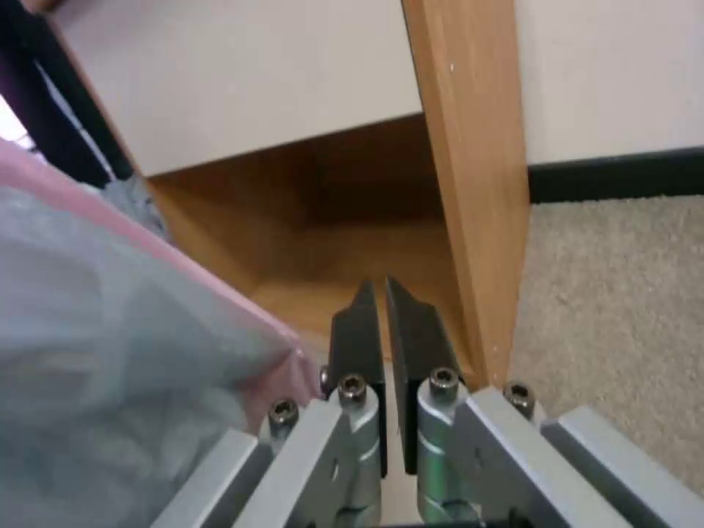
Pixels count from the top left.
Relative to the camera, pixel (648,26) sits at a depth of 17.3 in.
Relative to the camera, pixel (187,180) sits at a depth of 19.3 in.
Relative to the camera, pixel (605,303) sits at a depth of 17.5 in.
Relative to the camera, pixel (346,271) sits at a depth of 21.1 in.
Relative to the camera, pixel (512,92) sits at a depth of 17.9 in.
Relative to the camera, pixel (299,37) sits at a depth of 10.3 in.
